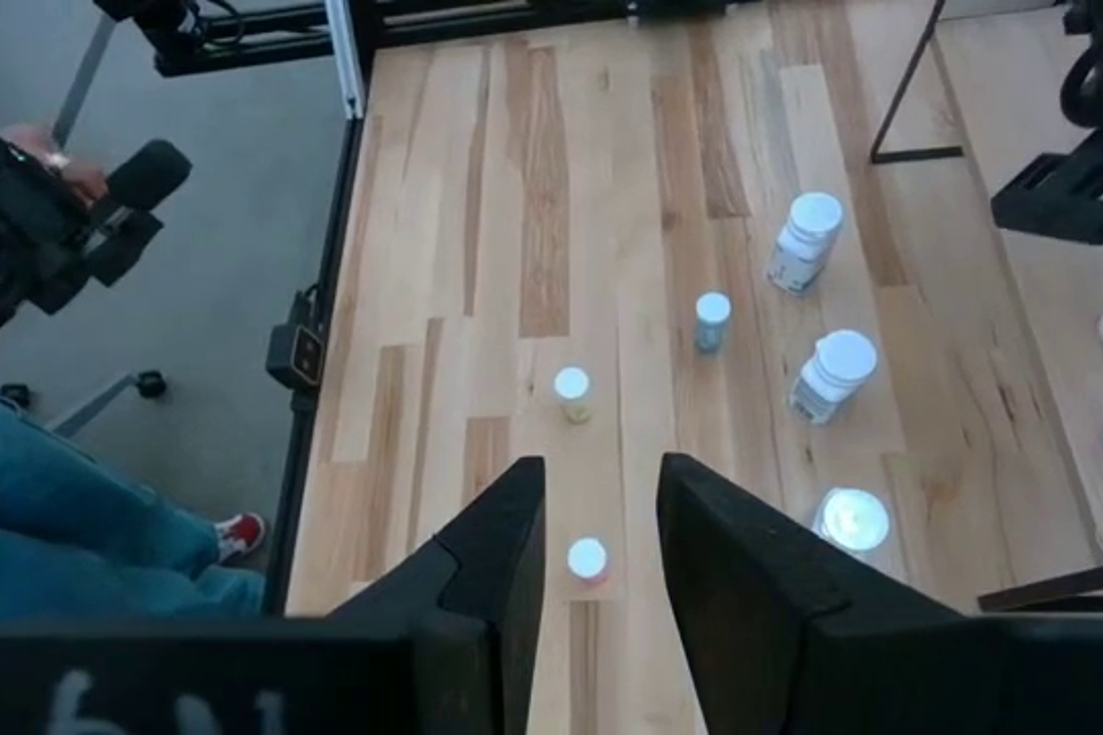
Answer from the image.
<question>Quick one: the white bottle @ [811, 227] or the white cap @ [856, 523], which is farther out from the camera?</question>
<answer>The white bottle.</answer>
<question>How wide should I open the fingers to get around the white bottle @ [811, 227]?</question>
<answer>About 4.1cm.</answer>
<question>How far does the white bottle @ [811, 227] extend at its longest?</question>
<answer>About 8.6cm.</answer>
